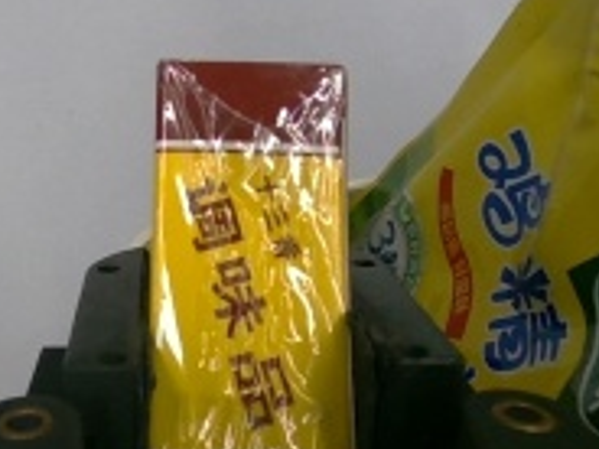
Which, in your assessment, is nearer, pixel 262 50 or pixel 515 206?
pixel 515 206

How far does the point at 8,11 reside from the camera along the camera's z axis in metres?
0.272

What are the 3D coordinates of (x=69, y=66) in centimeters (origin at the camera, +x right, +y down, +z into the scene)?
(-9.2, -6.3, 27.4)

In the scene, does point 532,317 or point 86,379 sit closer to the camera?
point 86,379

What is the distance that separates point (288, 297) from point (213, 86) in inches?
1.23

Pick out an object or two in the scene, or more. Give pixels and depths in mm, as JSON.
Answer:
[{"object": "yellow-and-red box", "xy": [249, 313], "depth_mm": 91}]

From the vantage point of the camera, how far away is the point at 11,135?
0.262 m

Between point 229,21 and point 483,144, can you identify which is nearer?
point 483,144

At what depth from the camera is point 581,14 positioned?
0.447 feet

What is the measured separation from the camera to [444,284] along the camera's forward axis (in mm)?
167

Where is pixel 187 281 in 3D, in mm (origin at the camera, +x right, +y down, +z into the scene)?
(-15, 7, 91)

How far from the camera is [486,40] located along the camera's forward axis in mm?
326

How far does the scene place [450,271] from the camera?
0.544 feet

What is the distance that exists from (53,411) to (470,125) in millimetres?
121

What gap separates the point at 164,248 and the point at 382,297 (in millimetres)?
29

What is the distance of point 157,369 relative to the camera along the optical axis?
87 mm

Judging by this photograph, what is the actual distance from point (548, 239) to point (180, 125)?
70mm

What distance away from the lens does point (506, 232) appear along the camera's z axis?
15.1cm
